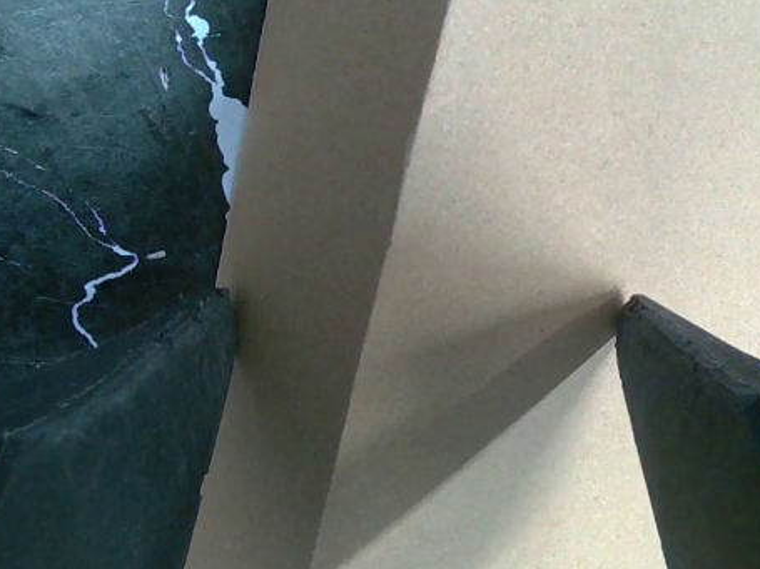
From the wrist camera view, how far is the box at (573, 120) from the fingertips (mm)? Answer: about 52 mm
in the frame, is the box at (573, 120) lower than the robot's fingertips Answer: no
